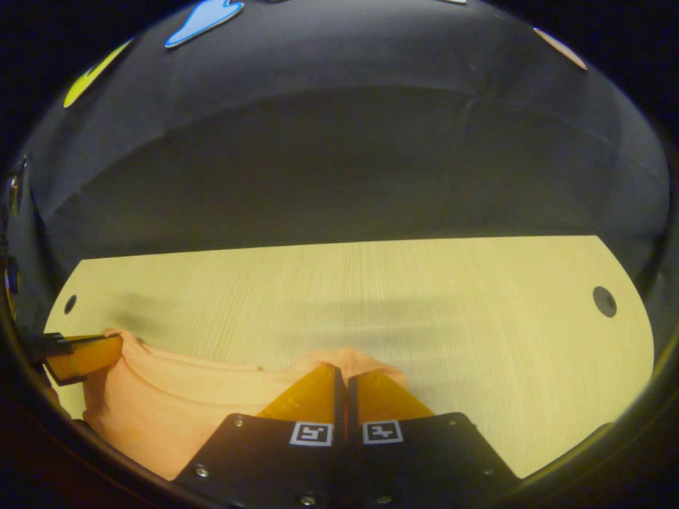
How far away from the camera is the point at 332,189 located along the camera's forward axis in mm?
260

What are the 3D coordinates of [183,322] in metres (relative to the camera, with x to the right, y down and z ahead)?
(-0.192, 0.092, 0.226)

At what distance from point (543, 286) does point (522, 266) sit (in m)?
0.045

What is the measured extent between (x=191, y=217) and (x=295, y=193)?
16.5 cm

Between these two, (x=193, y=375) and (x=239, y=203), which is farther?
(x=239, y=203)

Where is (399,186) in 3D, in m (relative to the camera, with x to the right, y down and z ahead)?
(0.069, -0.090, 0.253)

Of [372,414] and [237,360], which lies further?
[237,360]

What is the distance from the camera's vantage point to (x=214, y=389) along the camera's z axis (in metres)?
0.154

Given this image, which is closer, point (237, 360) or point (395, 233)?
point (237, 360)

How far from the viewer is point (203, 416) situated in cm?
12.7

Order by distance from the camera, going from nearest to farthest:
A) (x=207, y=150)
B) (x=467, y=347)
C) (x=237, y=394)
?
(x=237, y=394) → (x=467, y=347) → (x=207, y=150)

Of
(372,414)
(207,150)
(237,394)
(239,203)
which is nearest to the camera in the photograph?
(372,414)

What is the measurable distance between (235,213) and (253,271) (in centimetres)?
9.2

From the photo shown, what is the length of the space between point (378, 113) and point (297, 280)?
0.229 m

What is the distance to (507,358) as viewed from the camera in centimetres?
15.2

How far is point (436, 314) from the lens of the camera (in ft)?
0.687

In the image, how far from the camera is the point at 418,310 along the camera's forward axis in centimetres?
21.7

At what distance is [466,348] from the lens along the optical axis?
172 mm

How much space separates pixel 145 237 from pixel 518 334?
56.3 centimetres

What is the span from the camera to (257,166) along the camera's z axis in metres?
0.239

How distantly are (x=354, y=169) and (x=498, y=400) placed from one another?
0.967 ft

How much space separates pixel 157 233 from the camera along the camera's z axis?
0.307 metres

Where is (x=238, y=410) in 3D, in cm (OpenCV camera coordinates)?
(-8.5, 14.5, 13.7)
